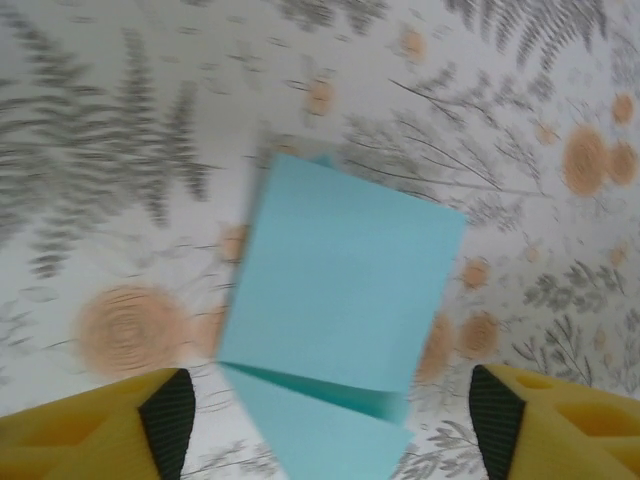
depth from camera for the plane at (339, 290)
Use centimeters. No need to be exact.
18 cm
What's the z-distance of pixel (528, 97) from the camera? Use centimeters. No need to be exact.
24 cm
How do pixel (22, 255) and pixel (524, 99) compare, which is closer to the camera?
pixel (22, 255)
